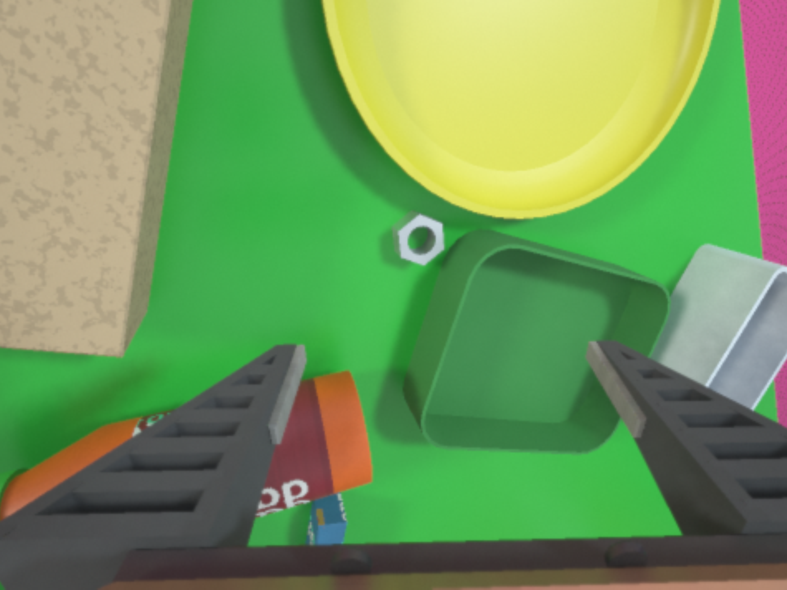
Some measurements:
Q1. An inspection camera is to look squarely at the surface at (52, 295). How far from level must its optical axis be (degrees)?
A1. 90

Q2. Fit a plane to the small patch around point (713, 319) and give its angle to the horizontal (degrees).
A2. 90

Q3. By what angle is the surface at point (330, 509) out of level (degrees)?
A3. 90

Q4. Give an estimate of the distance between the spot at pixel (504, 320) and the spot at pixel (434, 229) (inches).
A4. 2.7

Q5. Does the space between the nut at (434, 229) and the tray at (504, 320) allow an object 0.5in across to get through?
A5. Nope

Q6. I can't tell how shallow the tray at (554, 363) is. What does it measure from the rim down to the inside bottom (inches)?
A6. 1.0

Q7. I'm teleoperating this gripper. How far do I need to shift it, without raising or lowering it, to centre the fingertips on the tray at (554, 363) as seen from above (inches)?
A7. 3.9

